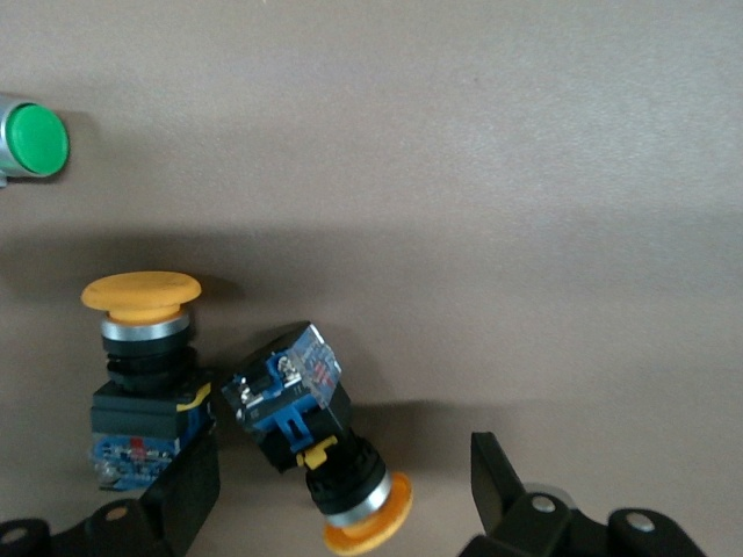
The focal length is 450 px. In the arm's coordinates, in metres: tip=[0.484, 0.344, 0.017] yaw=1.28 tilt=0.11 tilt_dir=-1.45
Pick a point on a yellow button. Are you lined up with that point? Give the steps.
Yellow button: pixel (319, 446)
Spot straight below the gripper: (344, 443)
Offset right in the image ≈ -0.005 m
Offset up in the image ≈ 0.008 m
Image right, in the arm's axes = (cos(yaw), sin(yaw)) = (cos(1.28), sin(1.28)) = (0.287, 0.958)
Image up, in the arm's axes = (-sin(yaw), cos(yaw)) = (-0.958, 0.287)
Move = offset right × image right + offset up × image up = -0.005 × (0.287, 0.958) + 0.008 × (-0.958, 0.287) = (-0.009, -0.002) m
Goal = tip + move = (0.484, 0.344) + (-0.009, -0.002) = (0.475, 0.342) m
Length of the move = √((-0.009)² + (-0.002)²) = 0.009 m
Lined up (within 0.02 m)? 0.009 < 0.02, so yes
